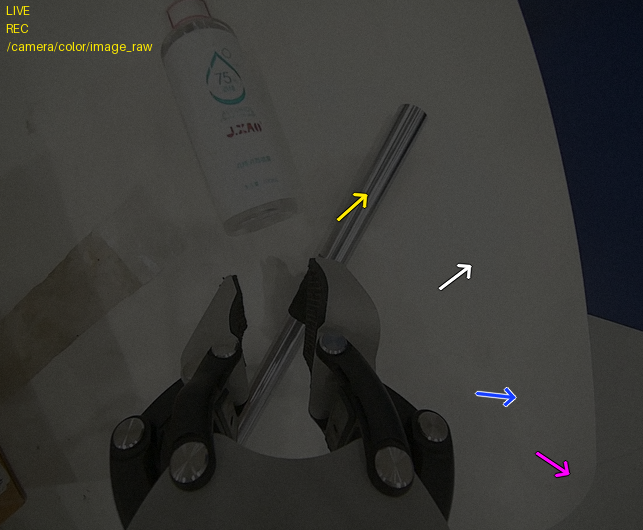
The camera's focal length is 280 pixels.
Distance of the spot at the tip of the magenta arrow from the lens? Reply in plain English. The range from the camera to the spot at the tip of the magenta arrow is 173 mm.
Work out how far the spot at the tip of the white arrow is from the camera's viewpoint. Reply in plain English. The spot at the tip of the white arrow sits 165 mm from the camera.
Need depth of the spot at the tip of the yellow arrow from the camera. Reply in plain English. In this image, the depth of the spot at the tip of the yellow arrow is roughly 156 mm.
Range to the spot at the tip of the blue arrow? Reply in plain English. The range from the camera to the spot at the tip of the blue arrow is 170 mm.
